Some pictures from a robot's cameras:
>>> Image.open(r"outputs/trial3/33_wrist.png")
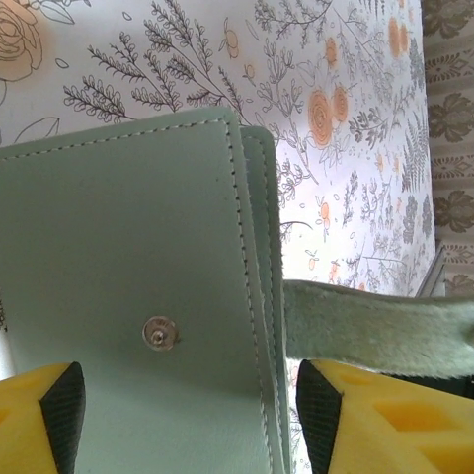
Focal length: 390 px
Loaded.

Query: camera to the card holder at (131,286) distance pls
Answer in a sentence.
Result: The card holder at (131,286) lies at roughly 3.8 inches from the camera.
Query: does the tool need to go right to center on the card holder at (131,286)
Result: no
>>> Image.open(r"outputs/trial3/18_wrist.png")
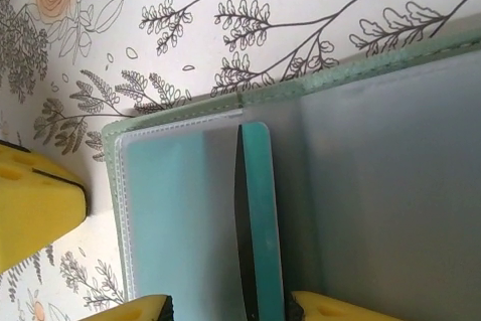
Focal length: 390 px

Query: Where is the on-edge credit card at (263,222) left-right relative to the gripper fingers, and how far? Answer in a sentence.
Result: The lateral offset of the on-edge credit card at (263,222) from the gripper fingertips is 0.3 inches right.
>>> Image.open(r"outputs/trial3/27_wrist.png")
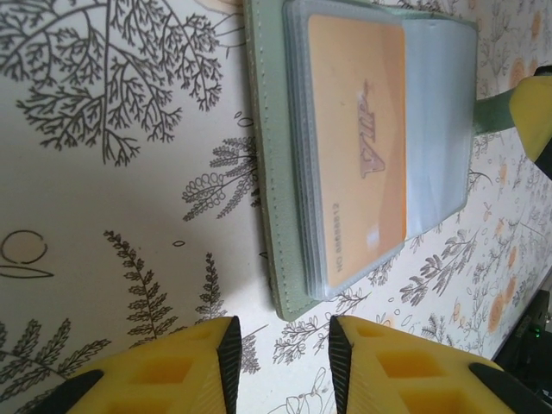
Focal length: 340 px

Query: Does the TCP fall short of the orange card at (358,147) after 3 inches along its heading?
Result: no
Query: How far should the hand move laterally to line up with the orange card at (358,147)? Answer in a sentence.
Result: In the left-right direction, the orange card at (358,147) is displaced from the claw by 1.0 inches right.
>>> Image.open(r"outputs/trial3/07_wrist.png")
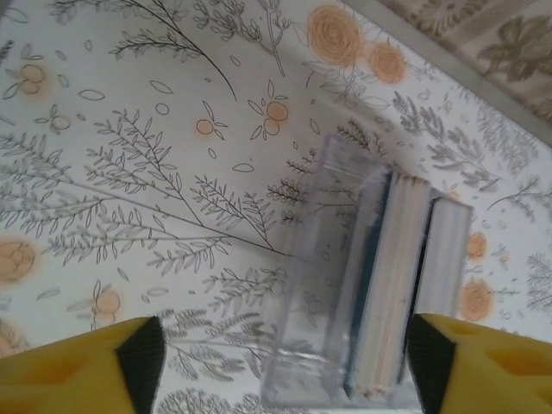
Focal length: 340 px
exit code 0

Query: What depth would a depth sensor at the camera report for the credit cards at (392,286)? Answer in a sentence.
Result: In this image, the depth of the credit cards at (392,286) is roughly 5.1 inches.
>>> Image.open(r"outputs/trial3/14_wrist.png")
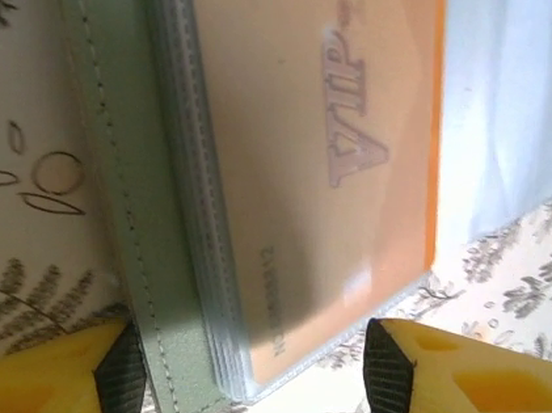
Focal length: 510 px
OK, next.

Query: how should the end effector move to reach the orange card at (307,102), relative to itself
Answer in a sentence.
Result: Using the gripper's own axes, the move from the fingertips to the orange card at (307,102) is 0.3 inches right, 1.7 inches up and 0.3 inches forward.
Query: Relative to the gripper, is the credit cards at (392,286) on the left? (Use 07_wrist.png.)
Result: no
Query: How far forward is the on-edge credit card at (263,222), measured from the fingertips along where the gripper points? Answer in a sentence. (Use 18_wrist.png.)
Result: Counting only the direction the gripper points, the on-edge credit card at (263,222) is ahead of the jaw tips by 0.4 inches.
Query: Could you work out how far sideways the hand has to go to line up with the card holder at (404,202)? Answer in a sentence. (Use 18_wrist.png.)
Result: The side-to-side move that centers the gripper on the card holder at (404,202) is 1.4 inches right.
